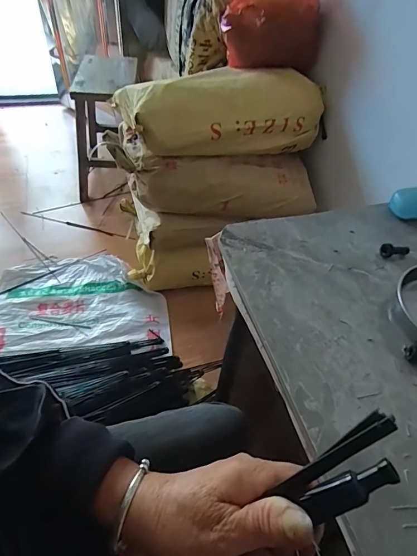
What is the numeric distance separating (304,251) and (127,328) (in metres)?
0.952

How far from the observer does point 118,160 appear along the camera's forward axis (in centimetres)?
112.8

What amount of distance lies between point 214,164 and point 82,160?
80.4 cm

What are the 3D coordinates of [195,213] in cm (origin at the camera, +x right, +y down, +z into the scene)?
(-4.5, -22.1, 123.1)

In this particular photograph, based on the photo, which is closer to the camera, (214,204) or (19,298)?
(214,204)

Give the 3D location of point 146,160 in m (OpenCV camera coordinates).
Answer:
(-0.187, -0.354, 1.089)

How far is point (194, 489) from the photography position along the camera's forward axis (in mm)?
226

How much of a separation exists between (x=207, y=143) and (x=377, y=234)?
2.310 ft

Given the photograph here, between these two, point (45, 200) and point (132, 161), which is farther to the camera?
point (45, 200)

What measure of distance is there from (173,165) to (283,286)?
775 mm

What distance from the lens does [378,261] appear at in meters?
0.483

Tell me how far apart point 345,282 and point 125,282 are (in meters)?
1.096

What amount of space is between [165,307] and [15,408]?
43.81 inches

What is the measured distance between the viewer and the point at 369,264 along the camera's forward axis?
1.565ft

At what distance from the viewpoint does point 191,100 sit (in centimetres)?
101.6

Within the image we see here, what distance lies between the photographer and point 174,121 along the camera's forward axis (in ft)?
3.339

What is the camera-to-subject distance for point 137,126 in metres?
0.978

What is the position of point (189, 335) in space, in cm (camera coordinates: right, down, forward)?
(-6.9, 20.7, 130.3)

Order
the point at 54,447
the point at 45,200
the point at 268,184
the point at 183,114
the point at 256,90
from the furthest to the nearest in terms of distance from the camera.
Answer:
1. the point at 45,200
2. the point at 268,184
3. the point at 256,90
4. the point at 183,114
5. the point at 54,447

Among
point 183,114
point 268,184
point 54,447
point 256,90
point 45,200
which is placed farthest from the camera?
point 45,200

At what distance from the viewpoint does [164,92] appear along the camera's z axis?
1.010m

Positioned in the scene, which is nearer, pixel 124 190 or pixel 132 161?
pixel 132 161

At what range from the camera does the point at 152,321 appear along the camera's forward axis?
134.0cm
